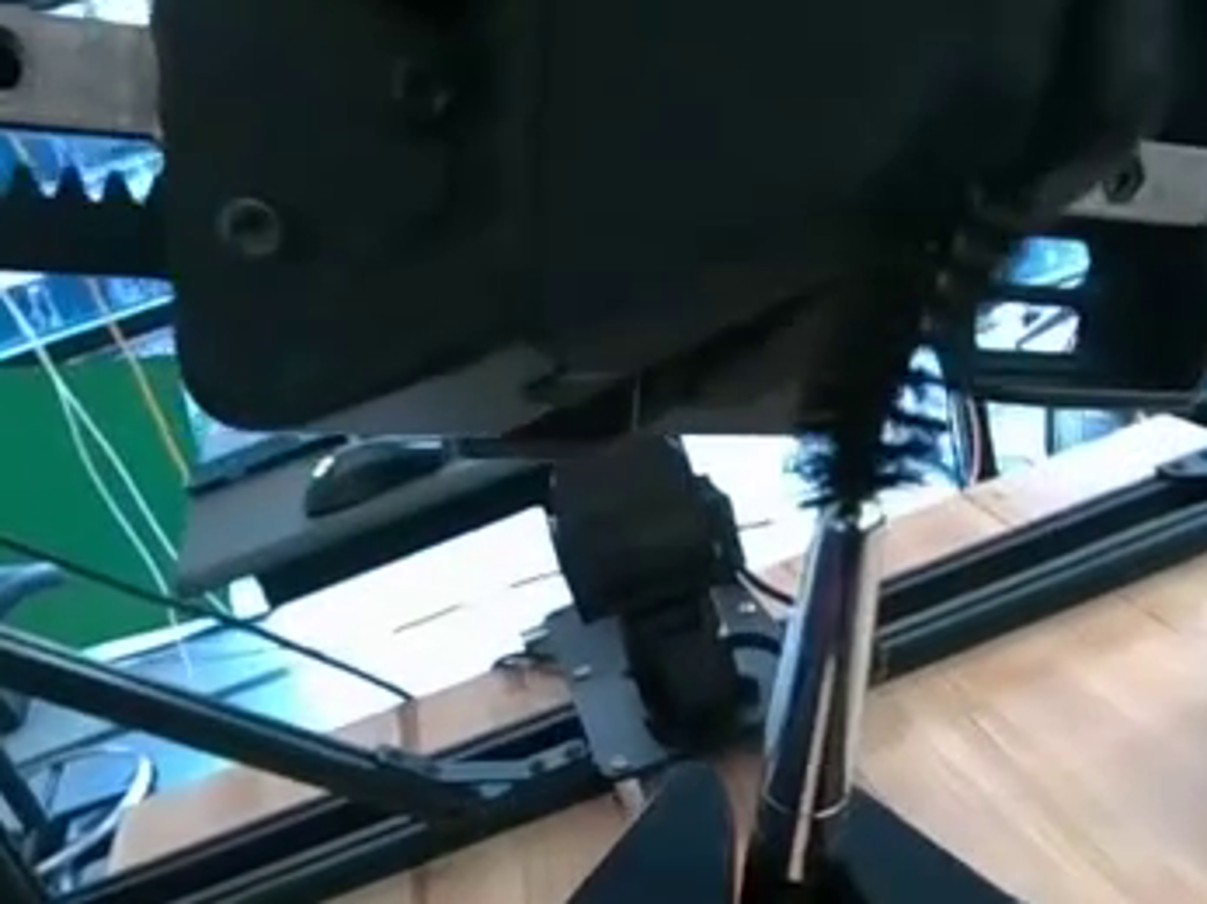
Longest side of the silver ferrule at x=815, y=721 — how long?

Estimated 2.9 cm.

